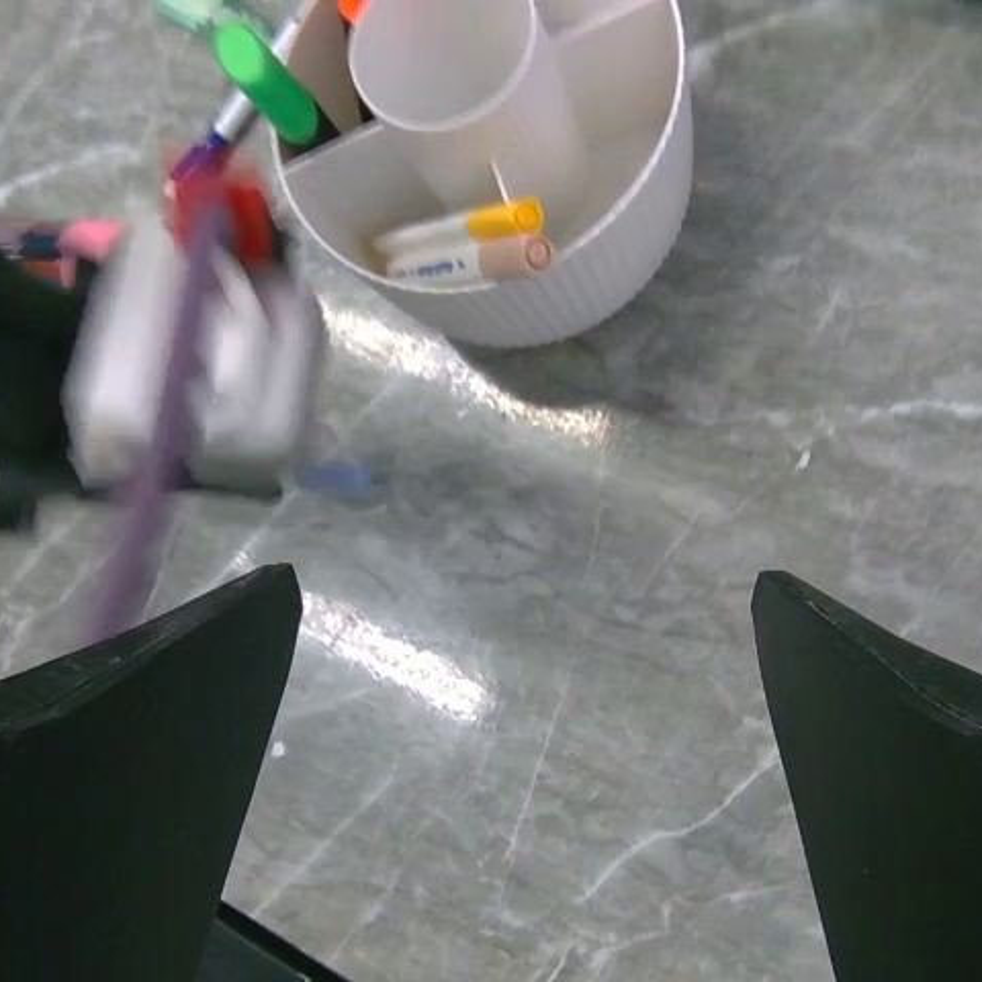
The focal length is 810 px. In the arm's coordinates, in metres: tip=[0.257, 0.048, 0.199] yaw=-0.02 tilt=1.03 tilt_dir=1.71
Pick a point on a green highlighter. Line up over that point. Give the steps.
Green highlighter: pixel (244, 56)
Where the gripper would land: (653, 593)
Gap right in the picture ≈ -0.106 m
Gap up in the picture ≈ 0.162 m
Picture right, in the arm's axes = (cos(yaw), sin(yaw)) = (cos(-0.02), sin(-0.02)) = (1.000, -0.020)
Picture up, in the arm's axes = (-sin(yaw), cos(yaw)) = (0.020, 1.000)
Move = gap right × picture right + gap up × picture up = -0.106 × (1.000, -0.020) + 0.162 × (0.020, 1.000) = (-0.103, 0.164) m
Goal = tip + move = (0.257, 0.048) + (-0.103, 0.164) = (0.154, 0.212) m
Distance to move = √((-0.103)² + 0.164²) = 0.194 m
Lined up before moving (within 0.02 m)? 0.194 ≥ 0.02, so no
